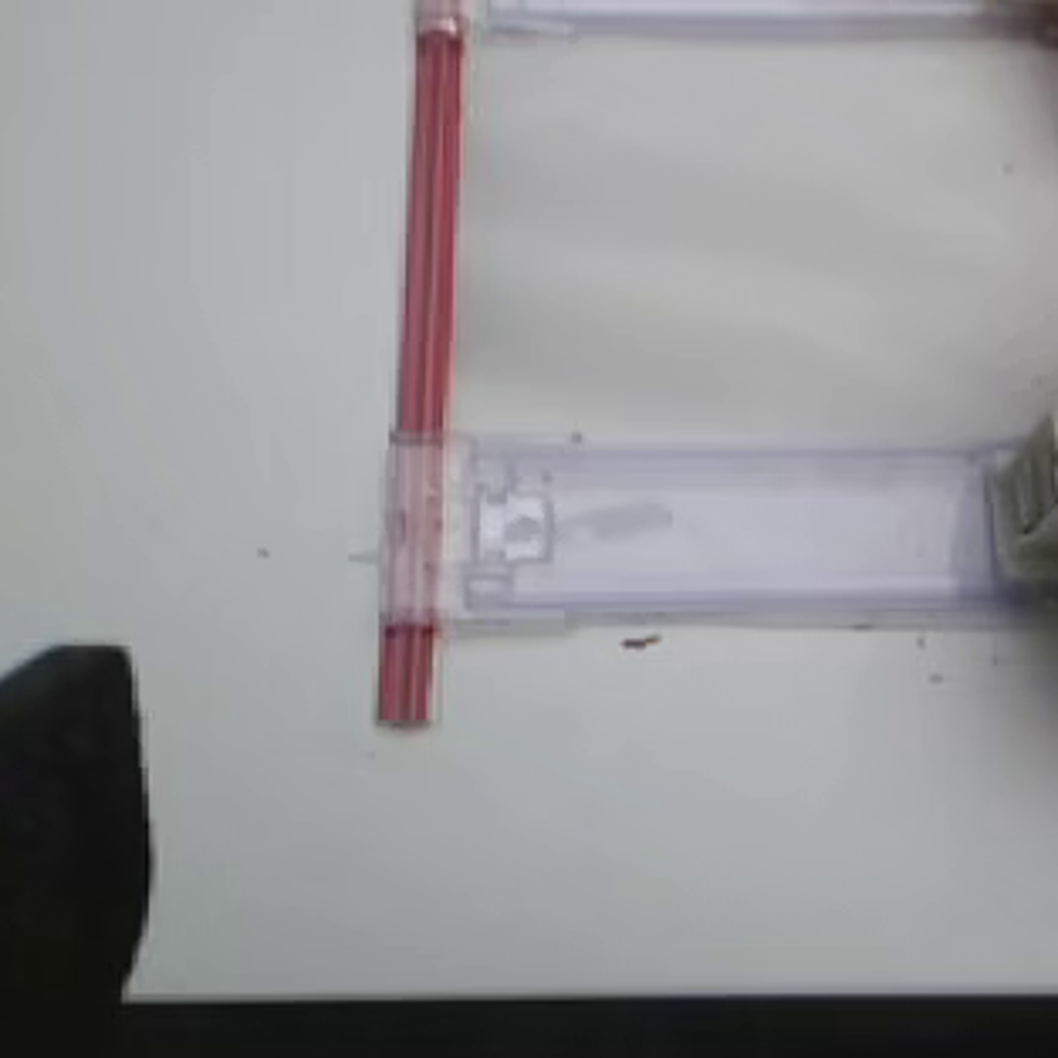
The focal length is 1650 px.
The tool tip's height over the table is 194 millimetres.
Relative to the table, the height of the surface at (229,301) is 0 millimetres.
